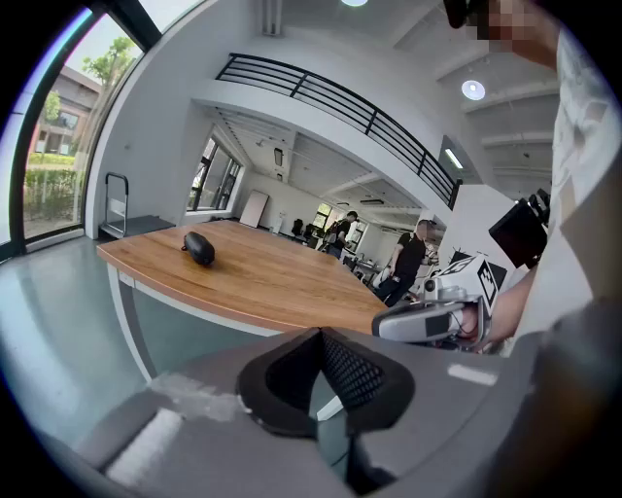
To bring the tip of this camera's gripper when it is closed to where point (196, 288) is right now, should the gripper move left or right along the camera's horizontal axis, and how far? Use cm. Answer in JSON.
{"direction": "left", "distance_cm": 26.7}

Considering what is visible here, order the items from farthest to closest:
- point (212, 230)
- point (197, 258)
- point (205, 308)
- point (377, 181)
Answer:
point (377, 181) > point (212, 230) > point (197, 258) > point (205, 308)

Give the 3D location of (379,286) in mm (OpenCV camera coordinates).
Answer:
(948, 493, 2069)

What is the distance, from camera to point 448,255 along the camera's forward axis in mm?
2595

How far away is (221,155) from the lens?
3377mm

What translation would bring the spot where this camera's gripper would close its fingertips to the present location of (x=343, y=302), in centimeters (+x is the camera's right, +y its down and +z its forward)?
(8.7, 11.3, 37.5)

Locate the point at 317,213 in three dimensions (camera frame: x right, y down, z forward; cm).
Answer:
(6.2, -153.1, 553.9)

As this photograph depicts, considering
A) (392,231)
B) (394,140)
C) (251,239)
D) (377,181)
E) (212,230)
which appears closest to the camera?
(212,230)

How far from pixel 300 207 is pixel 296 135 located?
312.8cm

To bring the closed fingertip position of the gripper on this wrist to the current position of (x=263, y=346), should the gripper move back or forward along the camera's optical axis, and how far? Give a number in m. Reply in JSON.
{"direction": "back", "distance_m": 0.038}

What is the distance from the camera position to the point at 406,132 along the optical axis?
2231mm

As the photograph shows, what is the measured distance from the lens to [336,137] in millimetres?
2049

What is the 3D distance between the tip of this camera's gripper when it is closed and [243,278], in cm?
34.5

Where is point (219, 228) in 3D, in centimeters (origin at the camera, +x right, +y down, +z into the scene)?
(-53.8, -14.1, 73.2)

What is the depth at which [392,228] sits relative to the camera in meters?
4.923

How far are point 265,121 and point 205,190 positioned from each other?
2.625 m

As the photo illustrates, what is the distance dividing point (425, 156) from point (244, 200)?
5.971m

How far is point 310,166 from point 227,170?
9.287 feet

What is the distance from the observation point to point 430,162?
8.347 feet

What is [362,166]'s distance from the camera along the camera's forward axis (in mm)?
2743

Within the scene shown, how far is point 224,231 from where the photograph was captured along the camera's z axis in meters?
0.723

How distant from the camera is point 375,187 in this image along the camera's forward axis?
11.097ft

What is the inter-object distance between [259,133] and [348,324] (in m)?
4.021

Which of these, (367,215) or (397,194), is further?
(367,215)

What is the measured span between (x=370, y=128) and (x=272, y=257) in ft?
9.941

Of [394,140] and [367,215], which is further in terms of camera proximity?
[367,215]
